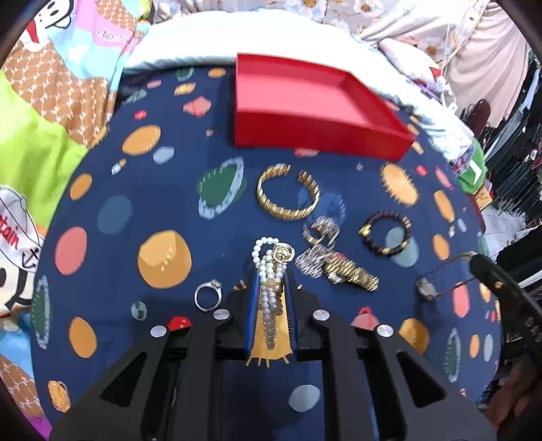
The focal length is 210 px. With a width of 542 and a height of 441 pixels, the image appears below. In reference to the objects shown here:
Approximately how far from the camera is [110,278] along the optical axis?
12.8cm

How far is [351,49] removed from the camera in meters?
0.650

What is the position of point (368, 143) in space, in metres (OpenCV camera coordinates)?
(0.121, -0.095, 0.226)

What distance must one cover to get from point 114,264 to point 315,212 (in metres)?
0.188

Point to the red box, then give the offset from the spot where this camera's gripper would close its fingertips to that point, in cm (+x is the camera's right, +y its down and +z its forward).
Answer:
[305, 132], offset (3.7, -13.0, 8.1)

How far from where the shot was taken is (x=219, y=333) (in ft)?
0.230

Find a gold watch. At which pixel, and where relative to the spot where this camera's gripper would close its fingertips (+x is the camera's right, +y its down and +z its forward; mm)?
(352,275), offset (67, 10, 28)

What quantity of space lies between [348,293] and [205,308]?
115mm

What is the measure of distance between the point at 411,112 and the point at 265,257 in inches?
23.23

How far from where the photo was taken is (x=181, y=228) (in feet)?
0.535

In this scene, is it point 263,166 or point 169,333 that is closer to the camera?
point 169,333

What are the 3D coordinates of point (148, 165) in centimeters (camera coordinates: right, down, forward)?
(-12.9, -5.8, 18.8)

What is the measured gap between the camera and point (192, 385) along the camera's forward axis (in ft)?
0.136

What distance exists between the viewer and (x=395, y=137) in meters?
0.218

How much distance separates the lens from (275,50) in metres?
0.360

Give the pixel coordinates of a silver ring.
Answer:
(208, 295)

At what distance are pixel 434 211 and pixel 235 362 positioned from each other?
309 mm

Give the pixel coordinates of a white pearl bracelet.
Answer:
(262, 247)

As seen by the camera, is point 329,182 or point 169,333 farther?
point 329,182

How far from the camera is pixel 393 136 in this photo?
218 mm

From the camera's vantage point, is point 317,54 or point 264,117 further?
point 317,54

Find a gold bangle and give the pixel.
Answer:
(288, 193)
